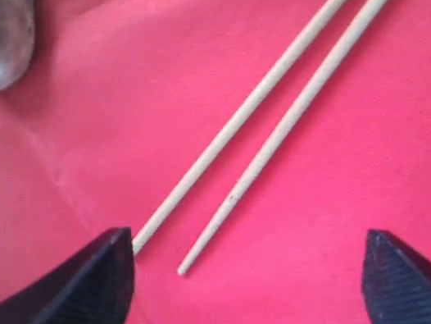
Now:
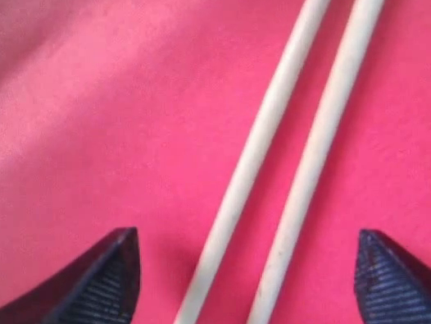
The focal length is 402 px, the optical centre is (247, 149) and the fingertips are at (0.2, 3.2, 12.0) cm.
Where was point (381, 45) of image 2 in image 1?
[378, 31]
